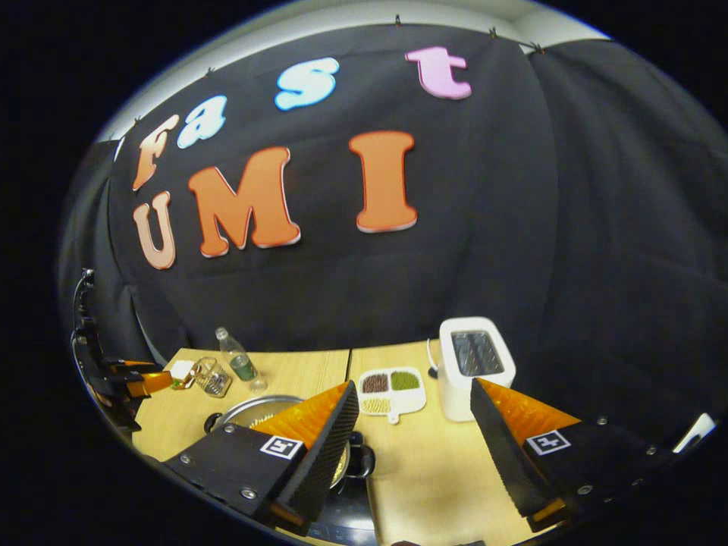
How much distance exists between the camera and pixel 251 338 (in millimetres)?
817

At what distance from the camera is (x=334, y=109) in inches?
20.17

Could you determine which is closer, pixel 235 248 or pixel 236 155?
pixel 236 155

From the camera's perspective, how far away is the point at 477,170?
1.895 ft

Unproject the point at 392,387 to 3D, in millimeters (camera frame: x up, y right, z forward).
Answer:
(-315, 58, 527)

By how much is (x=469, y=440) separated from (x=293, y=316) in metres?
0.65

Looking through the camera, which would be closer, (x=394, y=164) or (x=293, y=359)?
(x=394, y=164)

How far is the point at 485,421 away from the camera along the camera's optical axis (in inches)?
3.76

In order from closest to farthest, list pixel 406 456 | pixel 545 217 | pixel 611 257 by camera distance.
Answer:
1. pixel 406 456
2. pixel 611 257
3. pixel 545 217

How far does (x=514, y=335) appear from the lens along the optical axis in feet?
2.62

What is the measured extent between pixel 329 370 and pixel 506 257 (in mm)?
677

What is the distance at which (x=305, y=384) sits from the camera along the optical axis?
0.61 m

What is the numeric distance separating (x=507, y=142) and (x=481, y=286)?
1.740ft

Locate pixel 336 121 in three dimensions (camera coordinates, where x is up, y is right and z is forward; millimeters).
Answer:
(450, -95, 529)

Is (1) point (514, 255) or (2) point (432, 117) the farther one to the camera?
(1) point (514, 255)

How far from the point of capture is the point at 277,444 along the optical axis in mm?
68

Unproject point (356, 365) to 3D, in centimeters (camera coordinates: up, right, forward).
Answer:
(-30.1, -3.2, 66.2)

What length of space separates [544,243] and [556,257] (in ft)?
0.27

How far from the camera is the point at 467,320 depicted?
0.52 metres

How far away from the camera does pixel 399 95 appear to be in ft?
1.62

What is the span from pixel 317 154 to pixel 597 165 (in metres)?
0.81

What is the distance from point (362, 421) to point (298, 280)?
18.90 inches

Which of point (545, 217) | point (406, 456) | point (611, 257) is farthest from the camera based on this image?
point (545, 217)
